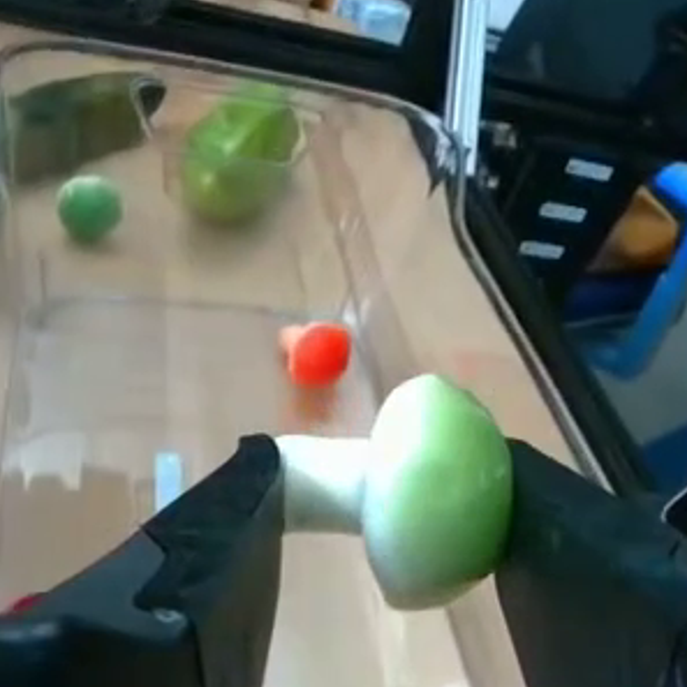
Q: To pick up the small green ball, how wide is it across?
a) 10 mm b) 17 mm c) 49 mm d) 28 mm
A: d
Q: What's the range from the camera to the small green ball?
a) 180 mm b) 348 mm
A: b
